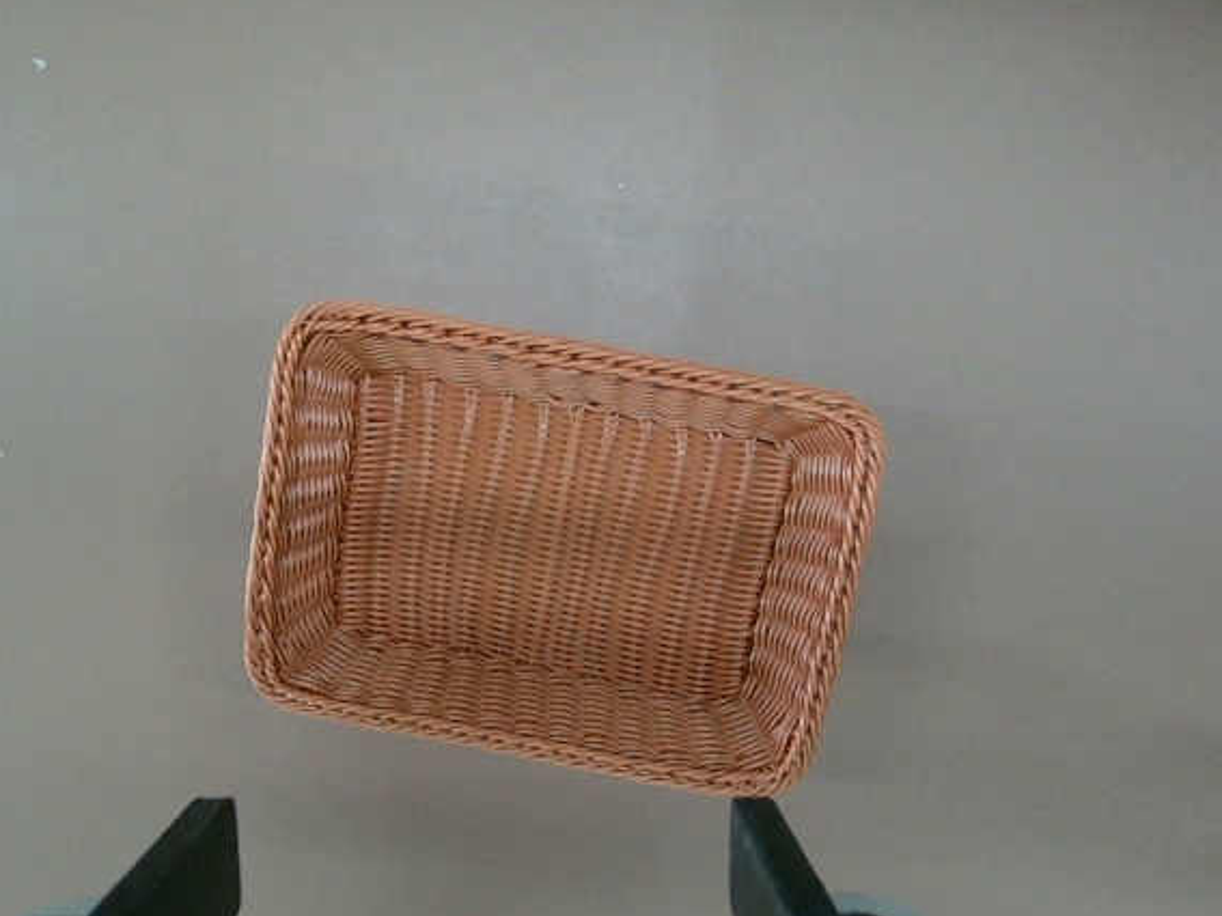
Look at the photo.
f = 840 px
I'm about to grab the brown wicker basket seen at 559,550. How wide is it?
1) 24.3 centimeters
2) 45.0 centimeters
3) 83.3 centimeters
1
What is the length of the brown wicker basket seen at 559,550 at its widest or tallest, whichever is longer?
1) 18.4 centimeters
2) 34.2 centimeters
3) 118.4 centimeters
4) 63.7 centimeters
2
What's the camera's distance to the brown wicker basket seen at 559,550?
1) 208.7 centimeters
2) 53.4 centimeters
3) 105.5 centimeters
2
